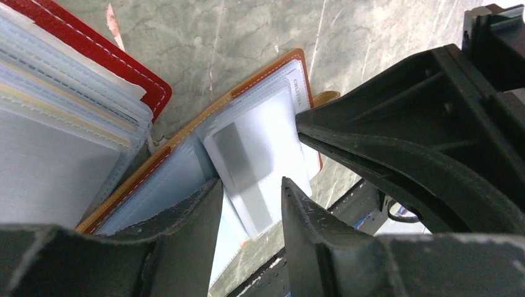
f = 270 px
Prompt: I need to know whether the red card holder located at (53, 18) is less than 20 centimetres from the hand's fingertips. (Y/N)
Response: Y

